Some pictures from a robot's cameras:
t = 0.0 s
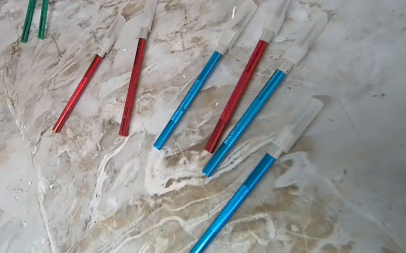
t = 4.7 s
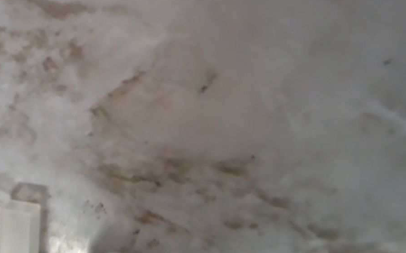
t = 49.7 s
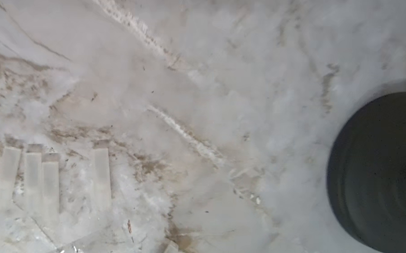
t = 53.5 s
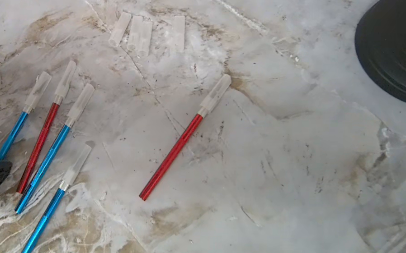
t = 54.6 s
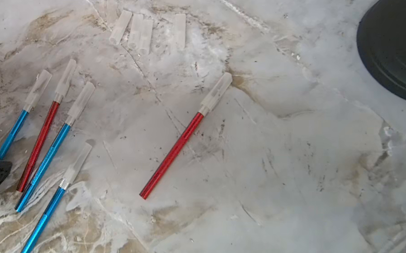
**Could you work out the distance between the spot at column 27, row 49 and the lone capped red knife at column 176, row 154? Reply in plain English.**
Straight-line distance, the spot at column 27, row 49 to the lone capped red knife at column 176, row 154: 8.3in.

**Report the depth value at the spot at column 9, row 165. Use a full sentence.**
The distance between the lens and the spot at column 9, row 165 is 10.5in.

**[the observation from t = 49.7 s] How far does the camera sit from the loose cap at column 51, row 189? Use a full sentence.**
The loose cap at column 51, row 189 lies at roughly 7.8in from the camera.

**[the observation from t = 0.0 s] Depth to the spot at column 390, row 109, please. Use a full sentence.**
From the lens, the spot at column 390, row 109 is about 9.5in away.

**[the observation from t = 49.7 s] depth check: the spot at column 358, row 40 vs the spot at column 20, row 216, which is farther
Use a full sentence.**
Checking the spot at column 358, row 40 against the spot at column 20, row 216, the farther from the camera turns out to be the spot at column 358, row 40.

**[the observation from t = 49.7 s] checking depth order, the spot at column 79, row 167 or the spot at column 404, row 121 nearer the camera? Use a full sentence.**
The nearer to the camera, of the spot at column 79, row 167 and the spot at column 404, row 121, is the spot at column 79, row 167.

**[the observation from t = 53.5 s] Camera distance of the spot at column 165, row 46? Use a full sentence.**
The distance from the camera to the spot at column 165, row 46 is 13.2in.

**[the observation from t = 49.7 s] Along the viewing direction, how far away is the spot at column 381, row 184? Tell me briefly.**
The spot at column 381, row 184 sits 10.4in from the camera.

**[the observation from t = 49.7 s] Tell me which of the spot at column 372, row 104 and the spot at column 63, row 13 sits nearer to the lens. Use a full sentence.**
From the camera's viewpoint, the closer of the spot at column 372, row 104 and the spot at column 63, row 13 is the spot at column 63, row 13.

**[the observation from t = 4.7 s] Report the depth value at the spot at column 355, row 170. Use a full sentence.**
Along the camera's viewing axis, the spot at column 355, row 170 is 3.8in out.

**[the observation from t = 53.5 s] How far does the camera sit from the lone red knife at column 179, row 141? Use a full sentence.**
The camera depth at the lone red knife at column 179, row 141 is 11.8in.

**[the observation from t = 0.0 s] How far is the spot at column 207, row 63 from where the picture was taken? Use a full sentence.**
In camera coordinates, the spot at column 207, row 63 has a depth of 10.8in.

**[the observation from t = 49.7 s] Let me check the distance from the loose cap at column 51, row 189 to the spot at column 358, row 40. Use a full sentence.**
The straight-line distance between the loose cap at column 51, row 189 and the spot at column 358, row 40 is 9.6in.

